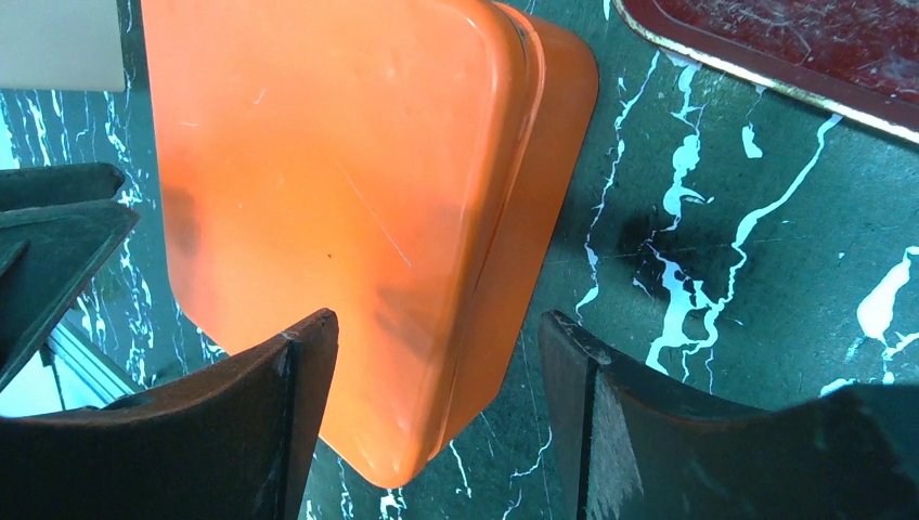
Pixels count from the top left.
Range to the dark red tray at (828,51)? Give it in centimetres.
The camera is 13.5 cm from the dark red tray at (828,51).
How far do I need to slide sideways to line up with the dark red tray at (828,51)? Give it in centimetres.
That's 11.6 cm right.
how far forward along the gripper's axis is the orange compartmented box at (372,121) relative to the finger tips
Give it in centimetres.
Approximately 4.7 cm.
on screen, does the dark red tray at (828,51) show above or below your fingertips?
The dark red tray at (828,51) appears above the fingertips in the shot.
